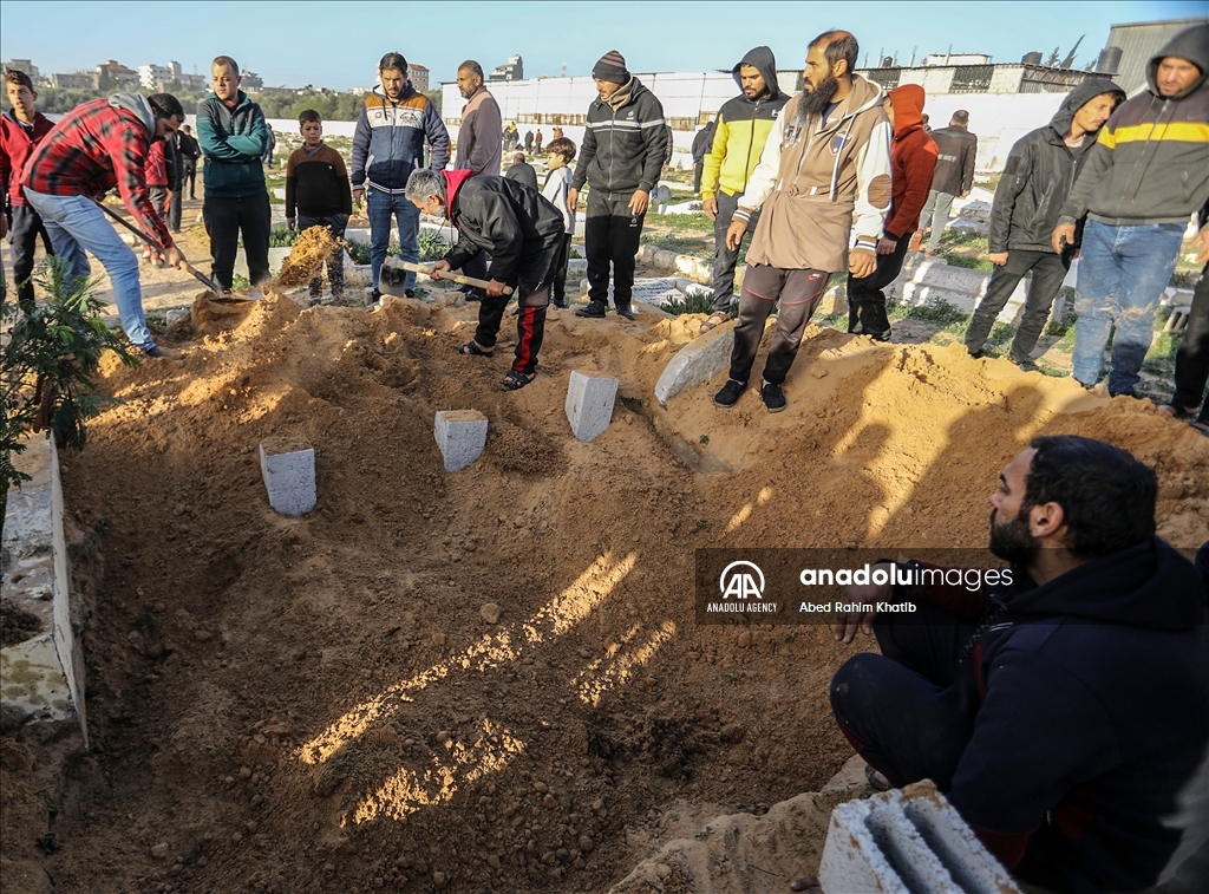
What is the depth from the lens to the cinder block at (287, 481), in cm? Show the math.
Edges: (287, 437), (287, 514)
Actual size across the view: about 36.9 cm
Apparent size = 514 - 437 = 77 px
Focal length: about 740 px
Distance = focal length * actual size / apparent size = 740 * 36.9 / 77 = 354.6 cm
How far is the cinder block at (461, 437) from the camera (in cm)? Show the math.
Edges: (455, 410), (455, 471)
Actual size across the view: about 34.3 cm
Apparent size = 471 - 410 = 61 px
Distance = focal length * actual size / apparent size = 740 * 34.3 / 61 = 416.1 cm
